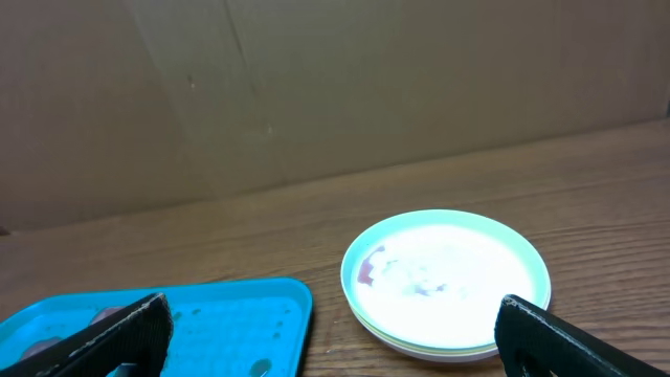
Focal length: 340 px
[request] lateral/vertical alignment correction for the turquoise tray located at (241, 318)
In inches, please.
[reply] left by 3.8 in; down by 8.0 in
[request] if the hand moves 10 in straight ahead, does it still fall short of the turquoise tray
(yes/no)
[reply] no
